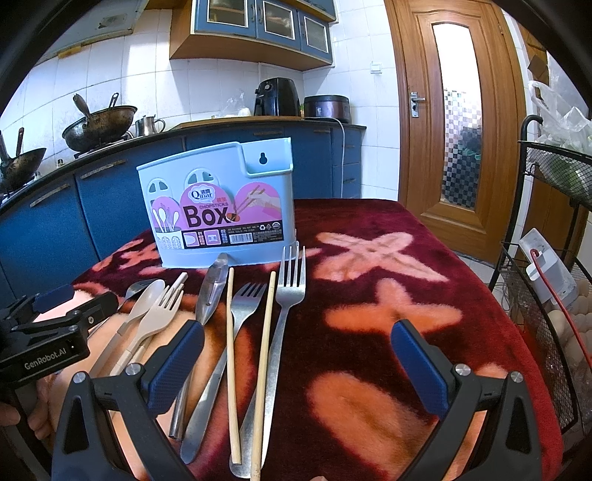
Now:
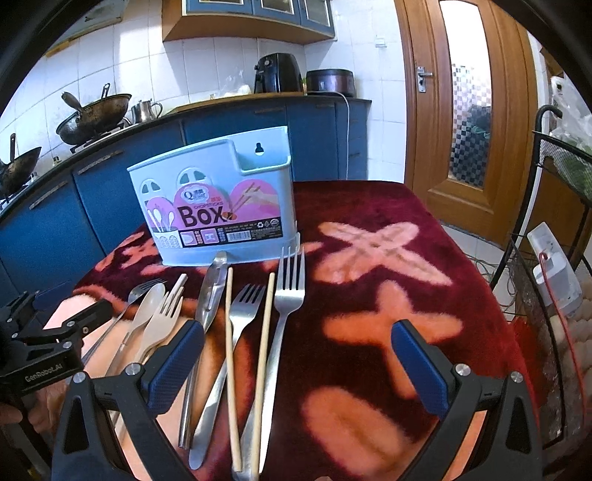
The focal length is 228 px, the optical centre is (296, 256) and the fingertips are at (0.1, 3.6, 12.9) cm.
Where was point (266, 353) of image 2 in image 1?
[268, 343]
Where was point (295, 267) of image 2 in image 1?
[296, 266]
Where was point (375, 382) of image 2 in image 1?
[381, 366]
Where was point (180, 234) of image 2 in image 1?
[182, 235]
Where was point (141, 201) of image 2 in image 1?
[147, 200]
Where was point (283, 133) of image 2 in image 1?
[287, 143]
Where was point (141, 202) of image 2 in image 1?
[147, 201]
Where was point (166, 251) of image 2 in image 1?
[167, 252]
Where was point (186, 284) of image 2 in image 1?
[186, 282]
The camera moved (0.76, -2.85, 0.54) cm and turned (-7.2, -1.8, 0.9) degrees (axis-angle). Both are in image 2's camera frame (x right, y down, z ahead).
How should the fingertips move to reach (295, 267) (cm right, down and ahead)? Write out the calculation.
Match in image 1: (296, 266)
Lens distortion: small
Without the rotation = (296, 266) rotated by (7.2, 1.8, -0.9) degrees = (303, 237)
Parallax in y = 237 - 267 = -30 px
Pixels from centre = 237 - 256 = -19 px
Depth = (focal length * move down - pixels from centre * move ahead) / parallax = (228 * (-2.85) - (-19) * 0.54) / (-30) = (-649.8 - (-10.26)) / (-30) = -639.54 / (-30) = 21.3 cm
Right of the camera = (x - centre x) * depth / focal length = (295 - 296) * 21.3 / 228 = -0.1 cm
Down from the camera = (y - centre y) * depth / focal length = (267 - 256) * 21.3 / 228 = 1.0 cm
From the fingertips = (right, down, depth) - fingertips = (-0.1, 1.0, 21.3) - (0.1, 3.6, 12.9) = (-0.2, -2.6, 8.4) cm
Would the fingertips close on that exact spot? no
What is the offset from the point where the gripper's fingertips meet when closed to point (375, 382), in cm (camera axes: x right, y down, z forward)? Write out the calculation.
Match in image 1: (381, 366)
Lens distortion: too large to triangulate
Depth by eye ≈ 12.4 cm
Right of the camera ≈ 5.0 cm
Down from the camera ≈ 8.0 cm
From the fingertips = (right, down, depth) - fingertips = (5.0, 8.0, 12.4) - (0.1, 3.6, 12.9) = (4.9, 4.4, -0.5) cm
Would the fingertips close on that exact spot? no
